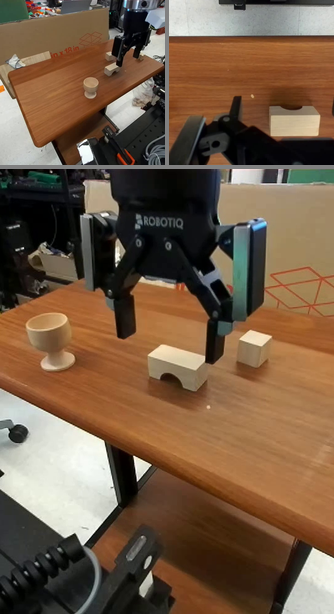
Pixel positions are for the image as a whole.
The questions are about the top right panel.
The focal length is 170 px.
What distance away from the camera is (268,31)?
90.9cm

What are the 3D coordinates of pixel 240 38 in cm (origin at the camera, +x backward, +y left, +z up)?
(-21.1, 1.4, 5.4)

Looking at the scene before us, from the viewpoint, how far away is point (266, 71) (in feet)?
0.701

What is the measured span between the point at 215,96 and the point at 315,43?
145mm

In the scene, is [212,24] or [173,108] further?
[212,24]

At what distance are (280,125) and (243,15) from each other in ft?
2.658

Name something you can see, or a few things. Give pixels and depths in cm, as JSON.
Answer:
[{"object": "bridge block", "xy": [294, 125], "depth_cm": 19.6}]

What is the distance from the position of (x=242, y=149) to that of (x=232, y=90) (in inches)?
5.21

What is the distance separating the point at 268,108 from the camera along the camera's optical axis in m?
0.227

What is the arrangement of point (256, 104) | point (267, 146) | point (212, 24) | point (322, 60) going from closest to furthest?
1. point (267, 146)
2. point (322, 60)
3. point (256, 104)
4. point (212, 24)

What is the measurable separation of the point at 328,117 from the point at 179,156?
0.648 ft

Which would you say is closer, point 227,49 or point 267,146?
point 267,146

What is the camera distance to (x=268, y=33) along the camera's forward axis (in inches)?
35.90

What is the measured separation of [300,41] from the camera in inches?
7.94

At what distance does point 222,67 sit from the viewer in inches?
8.51

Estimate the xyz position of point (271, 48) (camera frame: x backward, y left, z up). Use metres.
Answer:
(-0.206, -0.024, 0.041)

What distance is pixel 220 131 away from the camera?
0.112 metres

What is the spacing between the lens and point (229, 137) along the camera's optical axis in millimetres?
109
